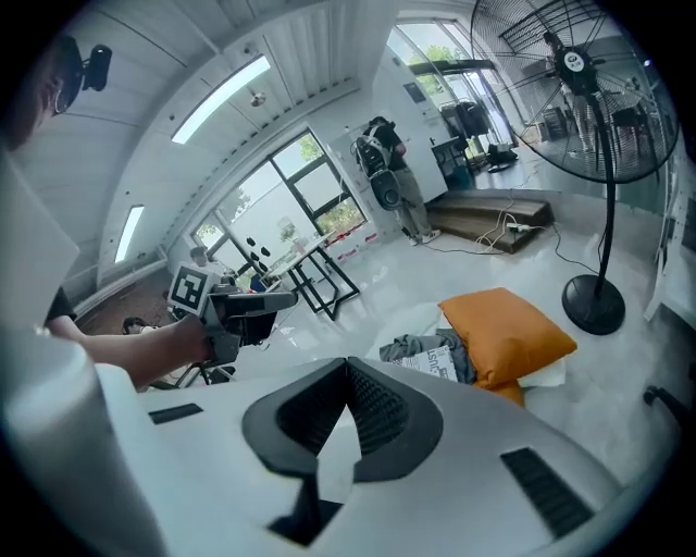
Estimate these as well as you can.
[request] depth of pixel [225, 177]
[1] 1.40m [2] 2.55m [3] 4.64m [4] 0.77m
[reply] [2]
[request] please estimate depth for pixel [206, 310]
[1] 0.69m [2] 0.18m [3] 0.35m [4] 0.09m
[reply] [2]
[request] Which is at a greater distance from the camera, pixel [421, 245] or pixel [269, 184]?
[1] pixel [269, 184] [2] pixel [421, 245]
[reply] [1]
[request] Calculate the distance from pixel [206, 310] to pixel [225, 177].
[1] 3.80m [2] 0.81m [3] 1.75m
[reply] [1]
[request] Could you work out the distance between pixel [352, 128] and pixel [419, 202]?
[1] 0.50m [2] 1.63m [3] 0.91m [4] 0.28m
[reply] [2]
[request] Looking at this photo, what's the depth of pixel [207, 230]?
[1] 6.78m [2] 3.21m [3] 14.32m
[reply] [2]
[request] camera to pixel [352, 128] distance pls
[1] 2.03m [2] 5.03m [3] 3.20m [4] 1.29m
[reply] [1]
